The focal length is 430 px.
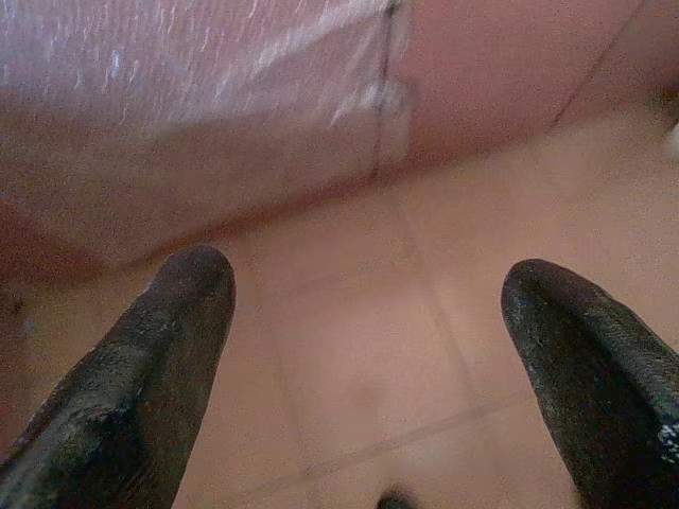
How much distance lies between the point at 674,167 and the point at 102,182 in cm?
97.9

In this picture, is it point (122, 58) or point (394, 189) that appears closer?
point (122, 58)

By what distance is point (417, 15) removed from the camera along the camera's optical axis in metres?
0.41

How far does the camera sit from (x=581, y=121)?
33.23 inches

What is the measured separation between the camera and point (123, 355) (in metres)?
0.06

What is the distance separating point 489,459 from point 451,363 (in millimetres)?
154

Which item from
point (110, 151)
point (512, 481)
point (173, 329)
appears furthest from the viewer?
point (512, 481)

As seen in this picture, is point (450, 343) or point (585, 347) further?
point (450, 343)

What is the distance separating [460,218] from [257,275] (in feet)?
1.28

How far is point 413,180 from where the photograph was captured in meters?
0.82

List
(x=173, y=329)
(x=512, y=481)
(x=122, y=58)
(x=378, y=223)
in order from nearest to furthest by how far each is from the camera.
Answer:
1. (x=173, y=329)
2. (x=122, y=58)
3. (x=512, y=481)
4. (x=378, y=223)

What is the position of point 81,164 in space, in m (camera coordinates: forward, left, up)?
(0.451, 0.273, 0.096)

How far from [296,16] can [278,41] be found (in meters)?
0.03

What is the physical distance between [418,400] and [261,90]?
52.3cm

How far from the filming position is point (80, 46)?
30.7 cm

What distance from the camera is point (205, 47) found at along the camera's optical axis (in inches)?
13.21

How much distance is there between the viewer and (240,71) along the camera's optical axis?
1.262 ft

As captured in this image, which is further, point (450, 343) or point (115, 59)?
point (450, 343)

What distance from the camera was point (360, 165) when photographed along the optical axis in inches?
27.25

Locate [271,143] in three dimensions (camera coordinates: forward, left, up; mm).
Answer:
(526, 84, 138)

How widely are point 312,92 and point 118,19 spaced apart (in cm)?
20.9

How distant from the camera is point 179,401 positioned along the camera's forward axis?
69mm

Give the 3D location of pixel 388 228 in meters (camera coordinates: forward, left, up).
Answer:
(0.795, -0.090, 0.051)
